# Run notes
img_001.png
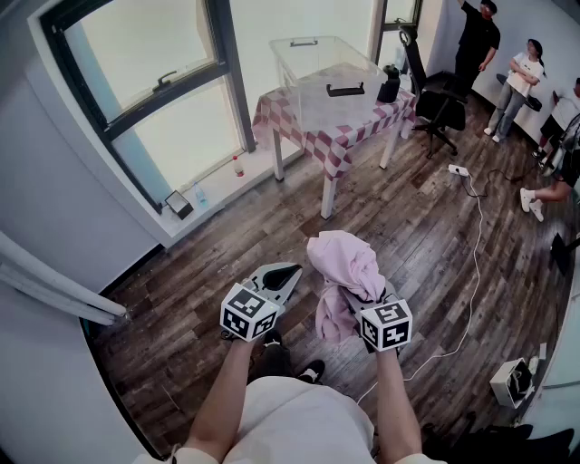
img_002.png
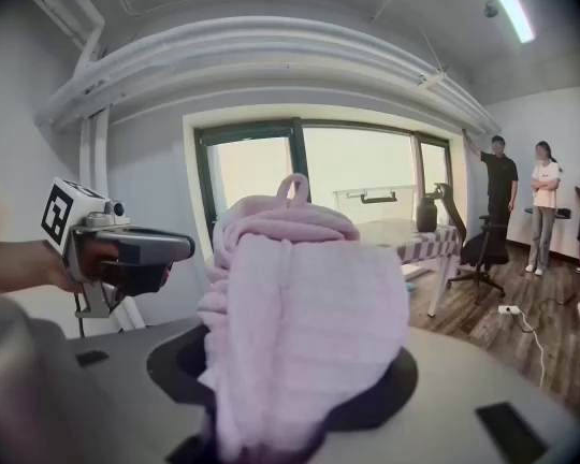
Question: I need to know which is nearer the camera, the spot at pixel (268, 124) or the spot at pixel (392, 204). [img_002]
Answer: the spot at pixel (392, 204)

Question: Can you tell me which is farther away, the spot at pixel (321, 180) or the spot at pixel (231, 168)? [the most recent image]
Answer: the spot at pixel (321, 180)

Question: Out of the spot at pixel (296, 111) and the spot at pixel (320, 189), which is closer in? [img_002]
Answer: the spot at pixel (296, 111)

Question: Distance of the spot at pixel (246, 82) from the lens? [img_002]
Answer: around 0.94 m

